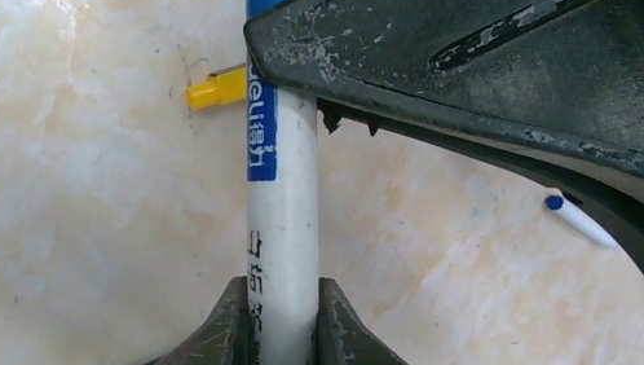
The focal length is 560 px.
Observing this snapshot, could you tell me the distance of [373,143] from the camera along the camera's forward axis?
27.2 cm

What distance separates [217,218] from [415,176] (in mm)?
107

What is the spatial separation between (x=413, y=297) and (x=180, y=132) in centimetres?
15.8

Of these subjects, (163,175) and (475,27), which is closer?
(475,27)

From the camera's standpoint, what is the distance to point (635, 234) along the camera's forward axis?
0.13 meters

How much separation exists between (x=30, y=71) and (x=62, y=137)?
0.082 ft

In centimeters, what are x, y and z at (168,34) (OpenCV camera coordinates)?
(-5.8, -5.6, 21.4)

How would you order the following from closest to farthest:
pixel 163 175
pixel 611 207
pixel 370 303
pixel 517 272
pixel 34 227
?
pixel 611 207
pixel 34 227
pixel 163 175
pixel 370 303
pixel 517 272

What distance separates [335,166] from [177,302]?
0.09m

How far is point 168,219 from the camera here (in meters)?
0.23

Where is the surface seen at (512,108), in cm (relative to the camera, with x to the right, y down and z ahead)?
(3.5, -1.4, 10.5)

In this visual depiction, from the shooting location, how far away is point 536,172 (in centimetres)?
12.4

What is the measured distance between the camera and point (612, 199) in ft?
0.41

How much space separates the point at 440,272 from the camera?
0.31 metres

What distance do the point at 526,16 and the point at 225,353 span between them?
0.08 m

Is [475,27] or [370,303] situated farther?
[370,303]

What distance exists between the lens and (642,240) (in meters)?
0.13

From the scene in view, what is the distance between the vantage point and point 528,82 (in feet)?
0.34

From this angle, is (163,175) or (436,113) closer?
(436,113)

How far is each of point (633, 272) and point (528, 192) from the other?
14.5cm

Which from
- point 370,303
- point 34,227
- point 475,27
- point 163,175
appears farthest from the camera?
point 370,303

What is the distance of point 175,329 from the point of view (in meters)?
0.24

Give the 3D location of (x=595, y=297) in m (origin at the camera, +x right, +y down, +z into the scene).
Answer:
(0.193, 0.081, 0.395)
